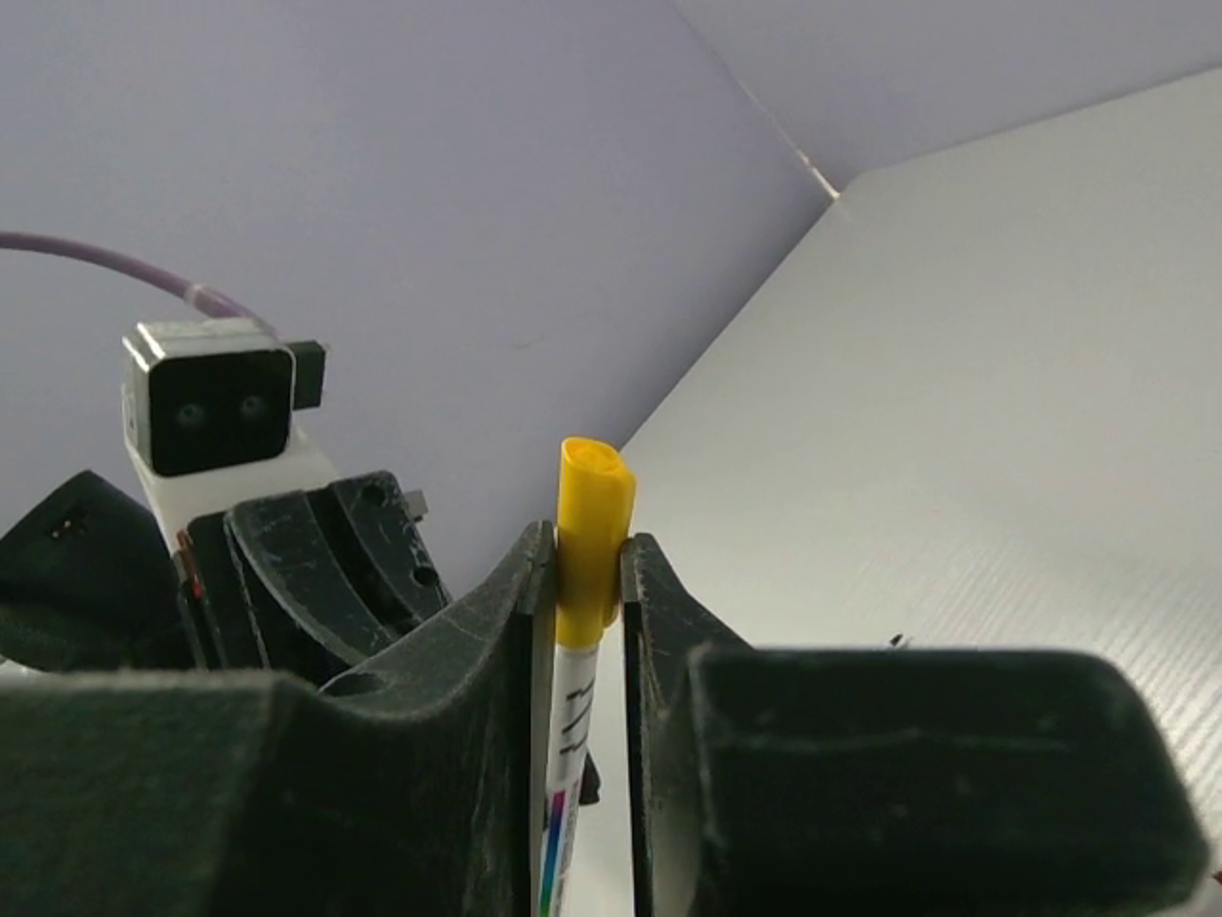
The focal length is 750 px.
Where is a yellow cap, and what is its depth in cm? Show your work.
Position in the image: (596, 478)
Endpoints: (588, 647), (599, 441)
Span in pixels = sqrt((599 - 588)**2 + (647 - 441)**2) = 206 px
Actual span ~ 4.2 cm
Distance = focal length * actual span / span in pixels = 750 * 4.2 / 206 = 15.3 cm
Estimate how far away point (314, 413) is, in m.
0.750
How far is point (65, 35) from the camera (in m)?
0.628
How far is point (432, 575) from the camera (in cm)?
22.5
